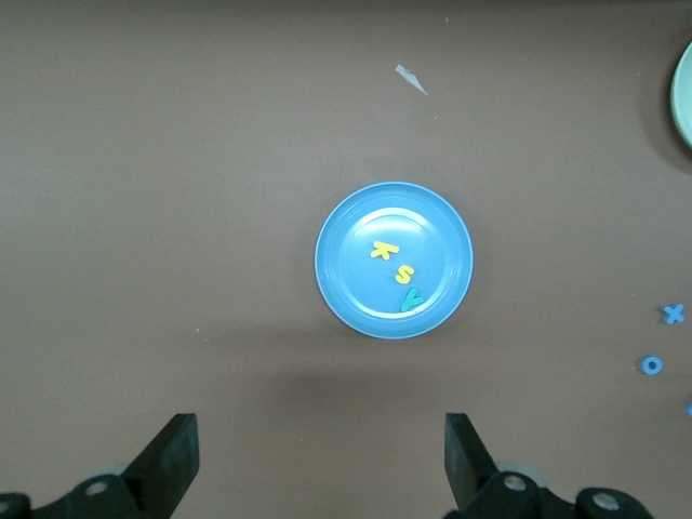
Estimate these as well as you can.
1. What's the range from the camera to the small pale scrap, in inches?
21.2
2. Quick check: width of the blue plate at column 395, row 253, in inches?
7.7
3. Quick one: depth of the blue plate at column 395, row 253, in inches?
21.4
